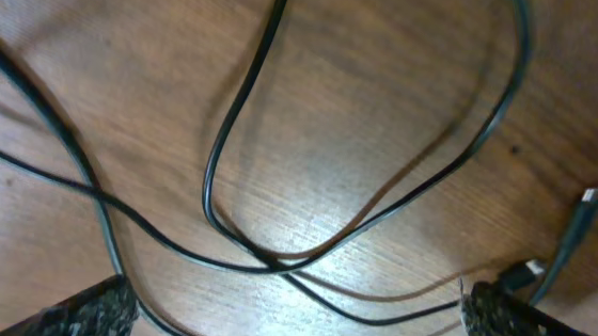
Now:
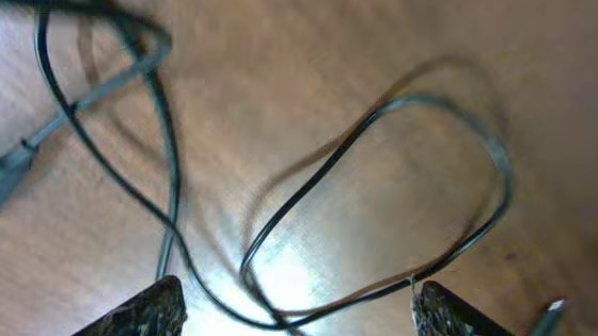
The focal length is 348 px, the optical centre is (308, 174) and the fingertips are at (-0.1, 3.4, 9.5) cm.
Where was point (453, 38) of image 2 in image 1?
out of view
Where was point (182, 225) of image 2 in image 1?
[108, 182]
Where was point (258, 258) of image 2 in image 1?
[222, 191]
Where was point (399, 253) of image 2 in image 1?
[387, 155]
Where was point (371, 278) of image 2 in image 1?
[366, 195]
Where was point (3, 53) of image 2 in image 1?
out of view
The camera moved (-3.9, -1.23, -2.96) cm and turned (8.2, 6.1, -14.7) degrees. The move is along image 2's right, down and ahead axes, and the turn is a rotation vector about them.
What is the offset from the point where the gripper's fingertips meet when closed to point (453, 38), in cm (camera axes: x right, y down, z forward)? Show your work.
Same point in image 1: out of view, so can't triangulate
Depth ≈ 13.8 cm
Right of the camera = (x - centre x) * depth / focal length = (453 - 308) * 13.8 / 348 = 5.8 cm
Down from the camera = (y - centre y) * depth / focal length = (38 - 174) * 13.8 / 348 = -5.4 cm
Offset = (right, down, depth) - fingertips = (5.8, -5.4, 13.8) - (-0.1, 3.4, 9.5) = (5.9, -8.8, 4.3) cm
Between the fingers? no
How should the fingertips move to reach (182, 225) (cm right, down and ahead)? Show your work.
Same point in image 1: (108, 182)
Lens distortion: small
With the camera's turn undone = (108, 182) rotated by (-8.2, -6.1, 14.7) degrees = (53, 174)
Disparity in x = 53 - 182 = -129 px
Pixels from centre = 53 - 308 = -255 px
Depth = (focal length * move right - pixels from centre * move ahead) / disparity = (348 * (-3.9) - (-255) * (-2.96)) / (-129) = (-1357.2 - 754.8) / (-129) = -2112 / (-129) = 16.4 cm
Right of the camera = (x - centre x) * depth / focal length = (182 - 308) * 16.4 / 348 = -5.9 cm
Down from the camera = (y - centre y) * depth / focal length = (225 - 174) * 16.4 / 348 = 2.4 cm
Offset = (right, down, depth) - fingertips = (-5.9, 2.4, 16.4) - (-0.1, 3.4, 9.5) = (-5.8, -1.0, 6.9) cm
Between the fingers? no
